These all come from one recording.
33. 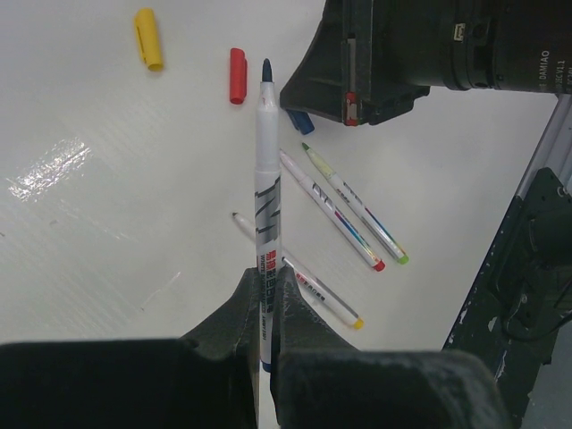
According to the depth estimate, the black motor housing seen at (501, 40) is 14.9 cm from the camera.
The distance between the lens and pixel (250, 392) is 7.7 cm.
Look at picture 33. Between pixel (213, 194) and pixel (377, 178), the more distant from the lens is pixel (377, 178).
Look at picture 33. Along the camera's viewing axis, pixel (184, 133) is 24.2 cm out.
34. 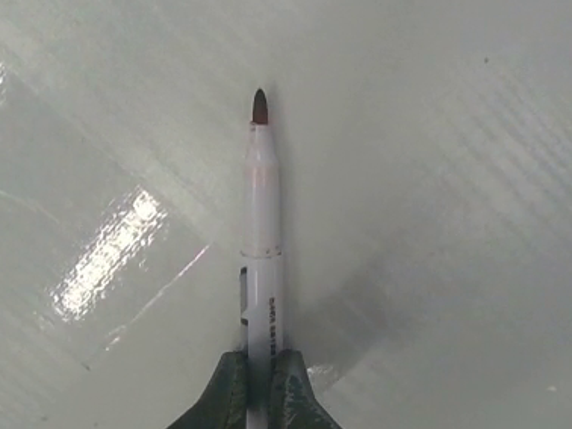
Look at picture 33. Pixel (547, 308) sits 37.4 cm from the camera.
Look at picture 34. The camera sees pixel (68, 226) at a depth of 13.9 cm.
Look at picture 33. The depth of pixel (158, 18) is 24.9 cm.
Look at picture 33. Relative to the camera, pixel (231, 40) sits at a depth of 27.3 cm.
